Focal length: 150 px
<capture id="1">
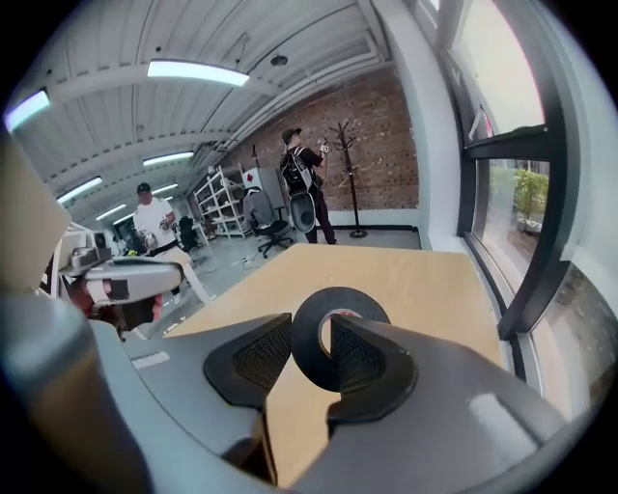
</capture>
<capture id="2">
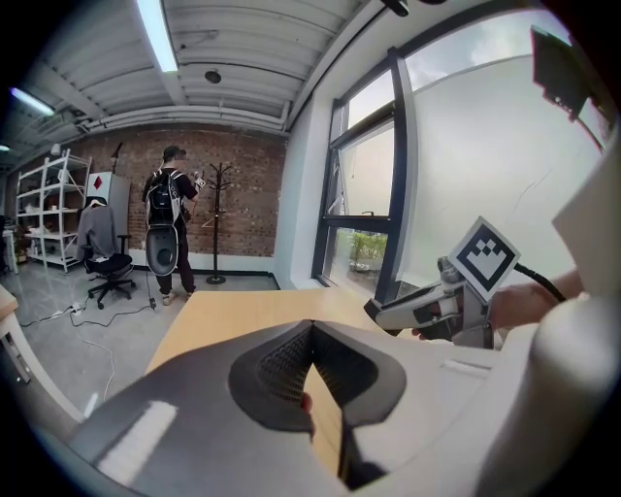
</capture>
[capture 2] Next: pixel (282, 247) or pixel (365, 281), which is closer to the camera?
Pixel (365, 281).
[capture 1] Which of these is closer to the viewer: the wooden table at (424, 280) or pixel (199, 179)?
The wooden table at (424, 280).
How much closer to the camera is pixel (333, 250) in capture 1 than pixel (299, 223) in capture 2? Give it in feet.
3.3 feet.
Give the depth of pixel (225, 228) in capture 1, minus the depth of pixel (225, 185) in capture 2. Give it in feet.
7.4 feet.
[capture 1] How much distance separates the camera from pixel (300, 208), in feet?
Approx. 5.3 feet.
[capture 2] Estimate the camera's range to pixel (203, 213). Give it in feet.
Approx. 6.6 feet.
